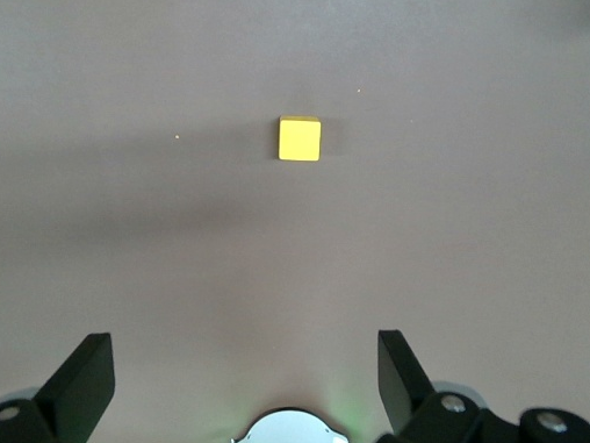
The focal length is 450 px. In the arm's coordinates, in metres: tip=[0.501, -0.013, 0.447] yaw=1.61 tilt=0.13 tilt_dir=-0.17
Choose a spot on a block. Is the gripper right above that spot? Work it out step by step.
Block: at (297, 142)
Where the gripper would land: (273, 139)
Gap right in the image ≈ 0.031 m
Gap up in the image ≈ 0.005 m
Image right, in the arm's axes = (cos(yaw), sin(yaw)) = (cos(1.61), sin(1.61)) = (-0.039, 0.999)
Image up, in the arm's axes = (-sin(yaw), cos(yaw)) = (-0.999, -0.039)
Move = gap right × image right + gap up × image up = 0.031 × (-0.039, 0.999) + 0.005 × (-0.999, -0.039) = (-0.006, 0.031) m
Goal = tip + move = (0.501, -0.013) + (-0.006, 0.031) = (0.495, 0.018) m
Length of the move = √((-0.006)² + 0.031²) = 0.032 m
Lined up (within 0.02 m)? 0.032 ≥ 0.02, so no
